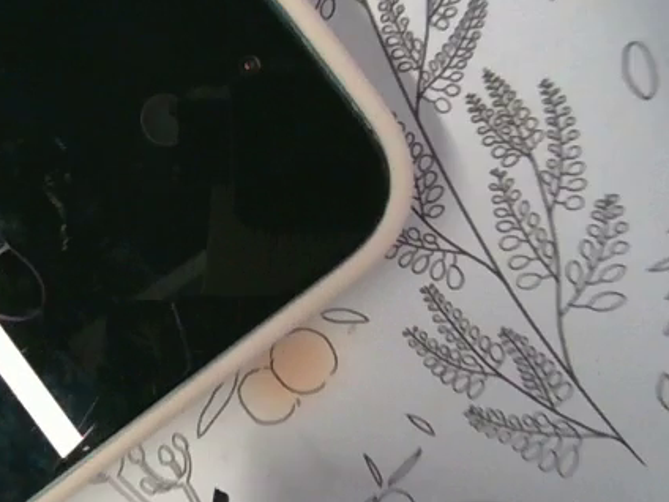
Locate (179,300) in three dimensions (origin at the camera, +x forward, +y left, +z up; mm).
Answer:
(95, 22, -7)

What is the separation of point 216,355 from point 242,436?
0.017 m

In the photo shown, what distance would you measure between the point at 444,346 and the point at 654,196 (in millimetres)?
36

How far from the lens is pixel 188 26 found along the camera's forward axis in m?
0.091

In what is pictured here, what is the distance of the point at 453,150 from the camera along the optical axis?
10.2cm

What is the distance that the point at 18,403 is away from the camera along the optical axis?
3.74 inches

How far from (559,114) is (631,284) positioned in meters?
0.027

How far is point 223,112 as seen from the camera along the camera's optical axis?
0.304 feet

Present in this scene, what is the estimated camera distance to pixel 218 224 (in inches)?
3.72

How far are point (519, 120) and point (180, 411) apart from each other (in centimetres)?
6.6

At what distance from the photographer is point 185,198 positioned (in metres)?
0.094

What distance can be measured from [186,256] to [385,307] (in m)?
0.031

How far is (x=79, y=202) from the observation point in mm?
92

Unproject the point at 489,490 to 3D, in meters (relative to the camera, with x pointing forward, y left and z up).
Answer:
(0.111, -0.024, -0.038)

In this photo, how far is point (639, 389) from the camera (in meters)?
0.110

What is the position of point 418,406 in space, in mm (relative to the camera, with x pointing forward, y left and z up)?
(108, -13, -24)

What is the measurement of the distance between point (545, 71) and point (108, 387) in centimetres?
7.6

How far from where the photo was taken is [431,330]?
10.6 centimetres
